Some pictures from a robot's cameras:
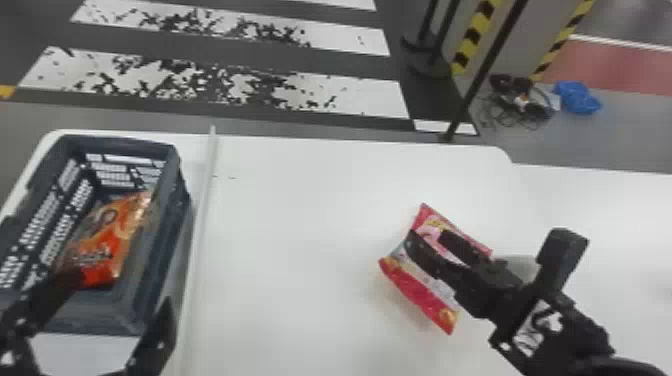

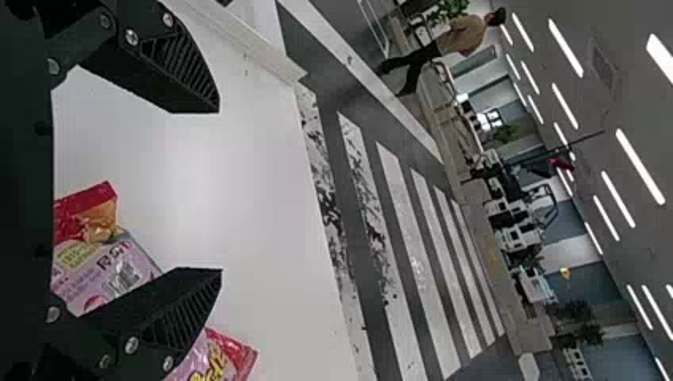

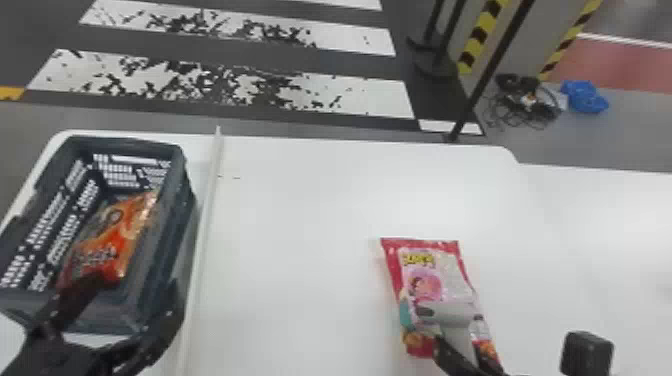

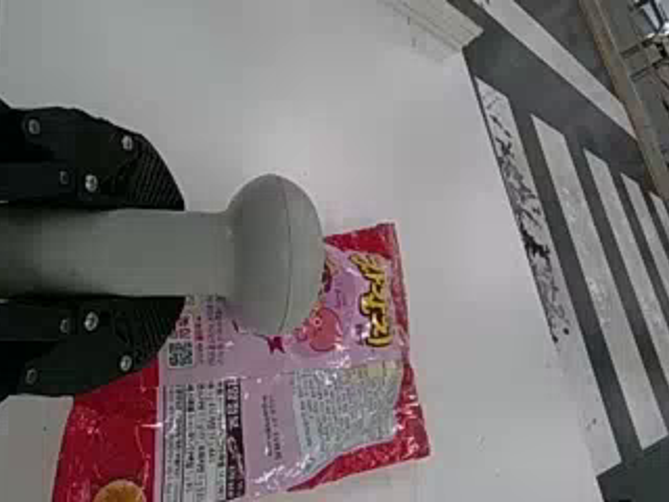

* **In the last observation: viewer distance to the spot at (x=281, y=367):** 0.9 feet
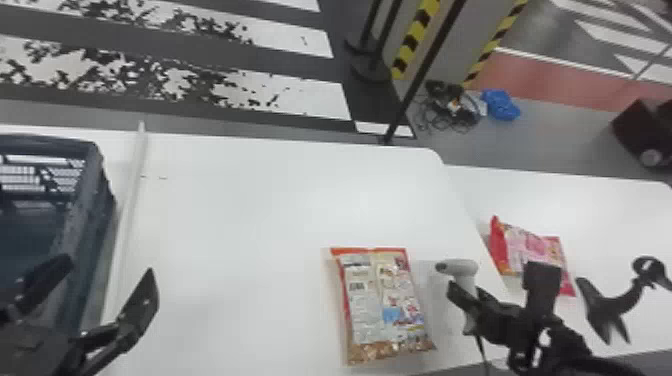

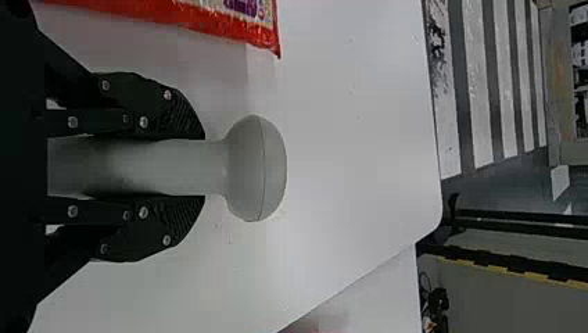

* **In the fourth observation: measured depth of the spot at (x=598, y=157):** 13.4 feet
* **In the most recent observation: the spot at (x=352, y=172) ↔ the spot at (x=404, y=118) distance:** 0.5 feet
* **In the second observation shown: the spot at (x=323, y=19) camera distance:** 12.0 feet
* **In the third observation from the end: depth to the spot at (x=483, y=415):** 1.4 feet
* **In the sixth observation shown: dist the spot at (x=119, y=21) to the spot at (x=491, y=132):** 11.7 feet
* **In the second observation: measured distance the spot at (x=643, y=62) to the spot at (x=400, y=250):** 11.5 feet
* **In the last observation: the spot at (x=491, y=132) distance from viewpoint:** 10.1 feet
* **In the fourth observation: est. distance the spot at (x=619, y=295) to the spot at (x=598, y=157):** 4.9 feet
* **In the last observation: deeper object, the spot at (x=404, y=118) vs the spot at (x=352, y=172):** the spot at (x=404, y=118)
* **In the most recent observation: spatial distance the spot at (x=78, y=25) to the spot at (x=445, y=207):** 7.9 feet
